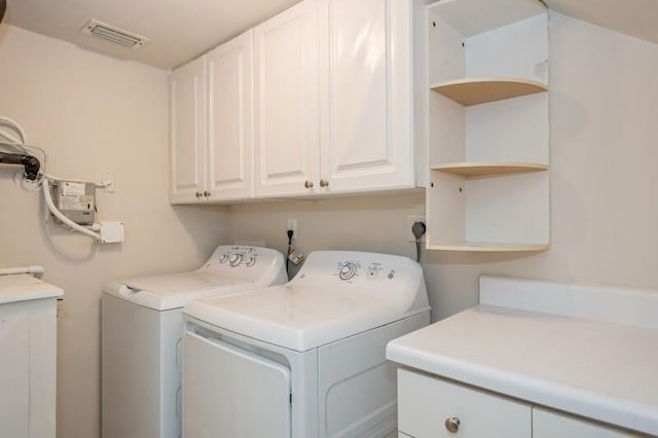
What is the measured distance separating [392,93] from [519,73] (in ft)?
1.60

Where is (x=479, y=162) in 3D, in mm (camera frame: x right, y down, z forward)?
(492, -183, 1271)

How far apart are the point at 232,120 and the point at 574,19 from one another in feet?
4.93

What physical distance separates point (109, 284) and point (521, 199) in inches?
80.2

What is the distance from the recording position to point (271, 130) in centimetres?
179

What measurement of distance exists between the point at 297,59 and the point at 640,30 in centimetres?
119

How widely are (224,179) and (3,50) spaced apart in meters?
1.20

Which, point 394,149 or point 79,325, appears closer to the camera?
point 394,149

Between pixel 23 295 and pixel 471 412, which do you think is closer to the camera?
pixel 471 412

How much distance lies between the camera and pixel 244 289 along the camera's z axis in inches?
74.6

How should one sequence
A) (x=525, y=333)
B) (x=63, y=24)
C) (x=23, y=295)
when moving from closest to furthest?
(x=525, y=333), (x=23, y=295), (x=63, y=24)

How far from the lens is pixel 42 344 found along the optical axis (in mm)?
1411

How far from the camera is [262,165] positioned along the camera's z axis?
6.06ft

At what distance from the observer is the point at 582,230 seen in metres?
1.32

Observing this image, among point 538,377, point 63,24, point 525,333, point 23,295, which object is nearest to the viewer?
point 538,377

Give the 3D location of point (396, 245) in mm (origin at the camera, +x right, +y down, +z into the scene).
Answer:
(309, 120, 1784)

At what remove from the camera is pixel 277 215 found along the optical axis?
2.36 metres

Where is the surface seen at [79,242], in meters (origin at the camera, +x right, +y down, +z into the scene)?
(-1.34, 0.12, 2.09)

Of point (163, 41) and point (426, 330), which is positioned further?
point (163, 41)

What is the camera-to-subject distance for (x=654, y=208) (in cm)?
119

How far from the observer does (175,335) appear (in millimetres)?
1667

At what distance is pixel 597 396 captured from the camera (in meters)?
0.74

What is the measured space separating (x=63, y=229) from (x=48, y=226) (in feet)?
0.21
